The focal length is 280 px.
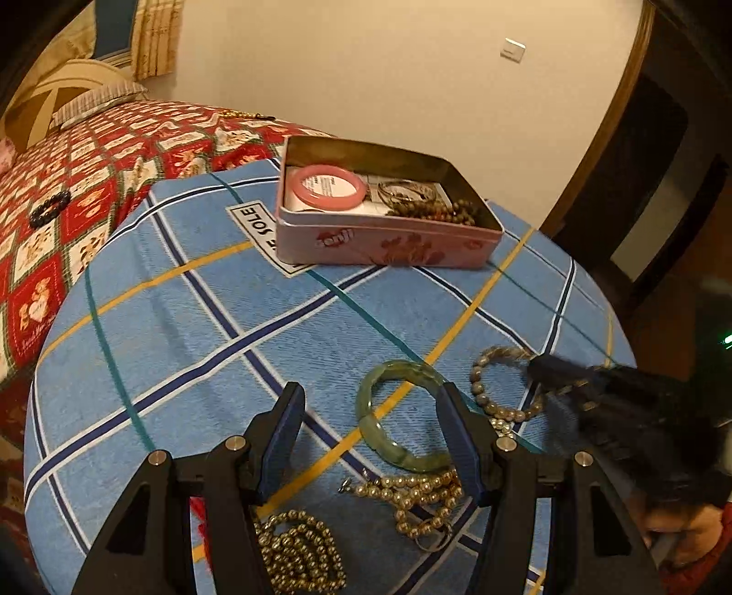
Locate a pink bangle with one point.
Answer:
(331,191)

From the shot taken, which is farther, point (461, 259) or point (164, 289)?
point (461, 259)

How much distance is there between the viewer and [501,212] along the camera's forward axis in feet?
1.15

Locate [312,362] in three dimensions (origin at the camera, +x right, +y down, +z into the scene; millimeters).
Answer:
(-32, 27, 158)

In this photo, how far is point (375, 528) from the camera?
10.8 centimetres

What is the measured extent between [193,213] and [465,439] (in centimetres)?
24.6

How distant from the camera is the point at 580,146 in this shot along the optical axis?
725mm

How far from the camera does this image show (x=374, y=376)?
155mm

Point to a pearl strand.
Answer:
[412,497]

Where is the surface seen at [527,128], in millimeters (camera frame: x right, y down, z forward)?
(643, -757, 819)

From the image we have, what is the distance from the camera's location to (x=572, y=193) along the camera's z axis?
2.848 feet

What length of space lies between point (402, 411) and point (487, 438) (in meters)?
0.08

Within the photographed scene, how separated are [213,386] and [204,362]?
0.02 m

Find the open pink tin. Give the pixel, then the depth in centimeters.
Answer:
(384,243), 21.0 centimeters

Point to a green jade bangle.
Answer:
(397, 424)

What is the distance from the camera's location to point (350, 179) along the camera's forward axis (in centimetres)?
28.9

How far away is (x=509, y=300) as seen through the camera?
24.1 centimetres

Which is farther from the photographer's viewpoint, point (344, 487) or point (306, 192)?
point (306, 192)

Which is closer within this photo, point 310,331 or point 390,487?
point 390,487

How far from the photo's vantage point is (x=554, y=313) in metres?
0.24

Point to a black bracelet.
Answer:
(51, 209)

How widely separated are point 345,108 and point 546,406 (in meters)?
1.54

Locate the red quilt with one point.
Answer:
(69, 192)
